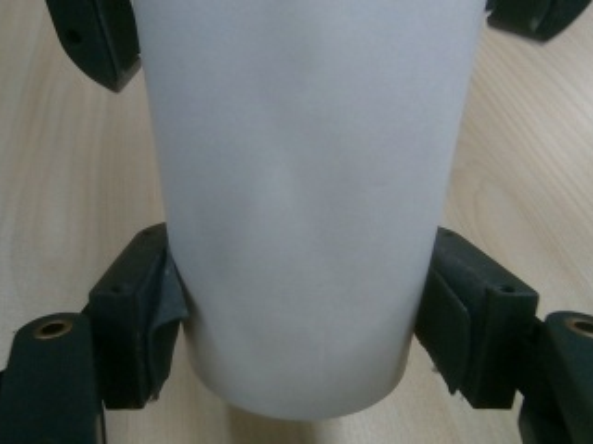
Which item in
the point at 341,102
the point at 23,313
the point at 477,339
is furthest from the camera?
the point at 23,313

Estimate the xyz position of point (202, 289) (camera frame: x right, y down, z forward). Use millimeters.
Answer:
(-16, 11, 65)

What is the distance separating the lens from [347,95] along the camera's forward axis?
0.05 m

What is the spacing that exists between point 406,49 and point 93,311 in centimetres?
5.7

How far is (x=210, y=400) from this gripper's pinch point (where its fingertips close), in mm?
53

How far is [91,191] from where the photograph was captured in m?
0.15

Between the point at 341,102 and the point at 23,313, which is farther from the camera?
the point at 23,313

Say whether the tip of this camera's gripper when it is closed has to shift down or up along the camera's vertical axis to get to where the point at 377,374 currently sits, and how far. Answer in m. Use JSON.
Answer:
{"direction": "down", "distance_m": 0.019}

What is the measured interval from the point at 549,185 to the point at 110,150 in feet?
0.70

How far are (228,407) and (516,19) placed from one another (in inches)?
4.80

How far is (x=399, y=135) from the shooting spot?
5.3 cm

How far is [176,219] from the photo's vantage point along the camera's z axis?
0.06m

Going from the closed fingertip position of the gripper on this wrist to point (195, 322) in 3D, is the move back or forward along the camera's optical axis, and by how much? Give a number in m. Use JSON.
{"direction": "back", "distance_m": 0.041}

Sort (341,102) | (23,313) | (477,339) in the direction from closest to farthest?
(341,102) → (477,339) → (23,313)

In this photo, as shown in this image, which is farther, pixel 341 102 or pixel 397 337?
pixel 397 337

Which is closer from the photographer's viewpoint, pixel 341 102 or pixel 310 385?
pixel 341 102

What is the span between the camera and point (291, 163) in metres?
0.05

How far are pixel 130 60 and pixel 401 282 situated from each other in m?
0.07

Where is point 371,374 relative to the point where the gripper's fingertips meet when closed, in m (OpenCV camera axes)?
(0.016, 0.018, -0.040)

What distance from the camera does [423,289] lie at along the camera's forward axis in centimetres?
7.7

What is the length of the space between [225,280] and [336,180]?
0.077 ft

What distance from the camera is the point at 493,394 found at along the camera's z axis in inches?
2.77

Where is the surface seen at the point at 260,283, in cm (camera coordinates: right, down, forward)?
(-0.6, 0.9, 6.0)

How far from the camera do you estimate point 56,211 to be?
0.14 m

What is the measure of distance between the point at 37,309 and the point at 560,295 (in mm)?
199

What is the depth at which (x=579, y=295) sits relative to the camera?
17.8cm

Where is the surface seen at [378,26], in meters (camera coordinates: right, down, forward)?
(0.009, -0.022, 0.045)
